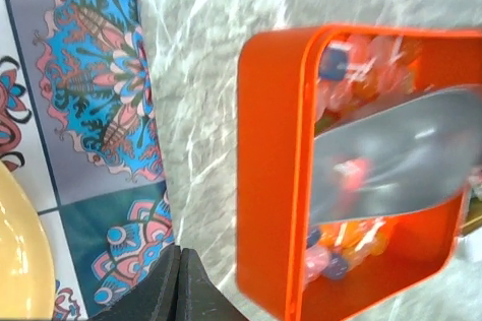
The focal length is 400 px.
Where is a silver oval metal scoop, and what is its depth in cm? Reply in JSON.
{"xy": [405, 152], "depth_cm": 24.3}
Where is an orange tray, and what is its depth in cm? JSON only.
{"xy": [278, 61], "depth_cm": 20.7}
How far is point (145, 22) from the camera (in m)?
0.199
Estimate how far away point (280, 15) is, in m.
0.241
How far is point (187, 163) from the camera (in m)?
0.236
